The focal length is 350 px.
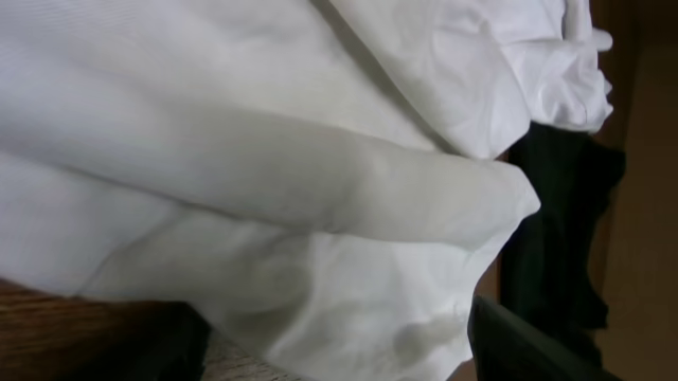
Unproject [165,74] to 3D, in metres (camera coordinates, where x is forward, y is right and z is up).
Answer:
(0.088, -0.045, 0.030)

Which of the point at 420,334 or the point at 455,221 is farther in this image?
the point at 420,334

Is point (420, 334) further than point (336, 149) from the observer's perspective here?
Yes

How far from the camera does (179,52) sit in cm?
9.0

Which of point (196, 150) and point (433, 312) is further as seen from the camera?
point (433, 312)

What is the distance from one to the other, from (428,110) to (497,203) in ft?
0.220

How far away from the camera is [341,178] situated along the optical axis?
11.5 cm

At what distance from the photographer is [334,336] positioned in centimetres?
13.9

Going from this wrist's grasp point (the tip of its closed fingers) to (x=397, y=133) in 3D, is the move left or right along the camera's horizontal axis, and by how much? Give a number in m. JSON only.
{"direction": "right", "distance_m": 0.028}

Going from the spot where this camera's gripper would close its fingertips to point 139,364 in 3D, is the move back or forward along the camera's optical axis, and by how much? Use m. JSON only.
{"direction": "back", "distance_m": 0.030}

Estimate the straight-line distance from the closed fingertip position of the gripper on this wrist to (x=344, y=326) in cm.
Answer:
5.3

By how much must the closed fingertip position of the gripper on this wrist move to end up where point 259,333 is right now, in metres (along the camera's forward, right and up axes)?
(0.016, -0.025, -0.013)

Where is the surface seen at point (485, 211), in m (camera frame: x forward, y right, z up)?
(0.173, 0.074, -0.010)

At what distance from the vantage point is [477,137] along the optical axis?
0.576 feet

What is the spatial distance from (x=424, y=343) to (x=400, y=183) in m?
0.104

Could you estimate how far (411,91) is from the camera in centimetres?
14.1

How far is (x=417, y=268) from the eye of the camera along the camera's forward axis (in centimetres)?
17.8

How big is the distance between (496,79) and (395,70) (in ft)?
0.260

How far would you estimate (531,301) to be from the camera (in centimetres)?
31.4

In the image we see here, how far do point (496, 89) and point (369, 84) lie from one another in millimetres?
82

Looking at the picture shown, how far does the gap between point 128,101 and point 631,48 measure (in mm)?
751

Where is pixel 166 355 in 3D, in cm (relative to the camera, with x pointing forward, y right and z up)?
(7.5, -3.8, -3.6)

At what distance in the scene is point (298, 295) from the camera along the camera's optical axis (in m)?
0.124

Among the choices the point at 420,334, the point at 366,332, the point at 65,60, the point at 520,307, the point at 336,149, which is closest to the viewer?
the point at 65,60

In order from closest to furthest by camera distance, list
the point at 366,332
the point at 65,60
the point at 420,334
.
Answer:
the point at 65,60
the point at 366,332
the point at 420,334

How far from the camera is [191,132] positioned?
91 millimetres

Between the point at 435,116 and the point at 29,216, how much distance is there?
14.1 cm
